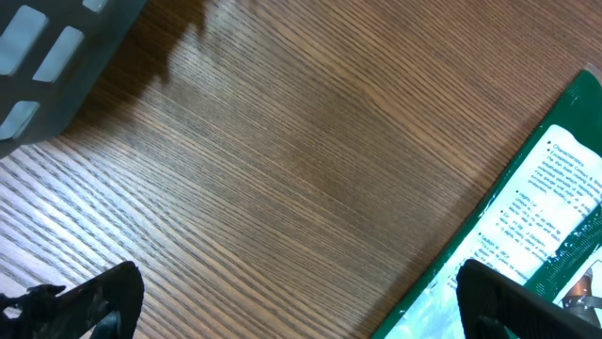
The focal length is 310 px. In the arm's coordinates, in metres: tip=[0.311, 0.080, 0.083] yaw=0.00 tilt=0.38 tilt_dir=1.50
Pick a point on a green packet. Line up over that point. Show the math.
Green packet: pixel (530, 232)
Going straight down, the gripper lands at: (296, 213)
Gap right in the image ≈ 0.141 m
Gap up in the image ≈ -0.009 m
Image right, in the arm's axes = (cos(yaw), sin(yaw)) = (cos(0.00), sin(0.00)) = (1.000, 0.000)
Image up, in the arm's axes = (-sin(yaw), cos(yaw)) = (0.000, 1.000)
Move = gap right × image right + gap up × image up = 0.141 × (1.000, 0.000) + (-0.009) × (0.000, 1.000) = (0.141, -0.009) m
Goal = tip + move = (0.311, 0.080) + (0.141, -0.009) = (0.452, 0.071) m
Distance to move = √(0.141² + (-0.009)²) = 0.141 m
Lined up to begin with (within 0.02 m)? 0.141 ≥ 0.02, so no
